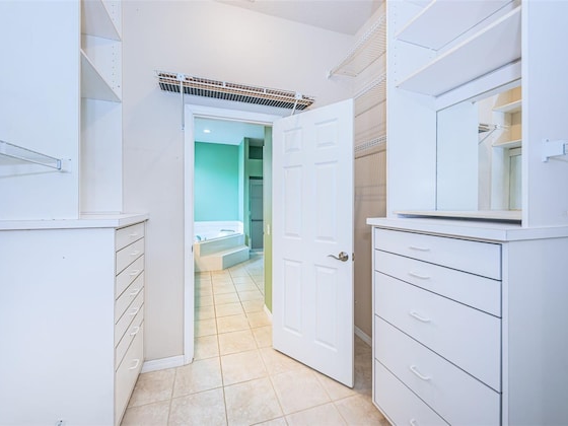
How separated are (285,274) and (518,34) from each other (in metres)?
1.82

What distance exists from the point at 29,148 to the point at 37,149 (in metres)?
0.03

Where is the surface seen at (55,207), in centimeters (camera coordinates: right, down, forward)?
(-108, -3, 110)

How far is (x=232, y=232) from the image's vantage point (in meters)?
5.87

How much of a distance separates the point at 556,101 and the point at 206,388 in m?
2.30

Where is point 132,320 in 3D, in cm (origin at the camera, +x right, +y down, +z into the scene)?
(-95, 67, 147)

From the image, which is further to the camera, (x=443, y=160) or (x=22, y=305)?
(x=443, y=160)

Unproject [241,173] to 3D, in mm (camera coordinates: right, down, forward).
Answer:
(-1104, -1003, 6215)

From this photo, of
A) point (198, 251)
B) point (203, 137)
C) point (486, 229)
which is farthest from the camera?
point (203, 137)

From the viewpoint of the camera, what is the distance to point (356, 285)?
7.85 feet

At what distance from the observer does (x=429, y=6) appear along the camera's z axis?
1226 mm

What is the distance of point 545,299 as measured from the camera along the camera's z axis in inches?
34.0

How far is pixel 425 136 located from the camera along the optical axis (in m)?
1.51

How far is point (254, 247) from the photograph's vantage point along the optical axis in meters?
6.12

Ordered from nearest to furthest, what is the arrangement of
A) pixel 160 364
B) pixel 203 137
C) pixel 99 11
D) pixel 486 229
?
pixel 486 229 < pixel 99 11 < pixel 160 364 < pixel 203 137

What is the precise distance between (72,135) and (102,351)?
3.43ft

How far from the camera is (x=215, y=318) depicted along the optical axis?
2.64m

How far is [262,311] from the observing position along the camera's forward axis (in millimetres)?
2854

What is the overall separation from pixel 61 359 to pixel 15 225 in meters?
0.63

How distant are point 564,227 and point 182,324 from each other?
2.21m

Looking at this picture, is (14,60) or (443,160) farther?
(443,160)

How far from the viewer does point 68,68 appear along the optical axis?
1.12 meters
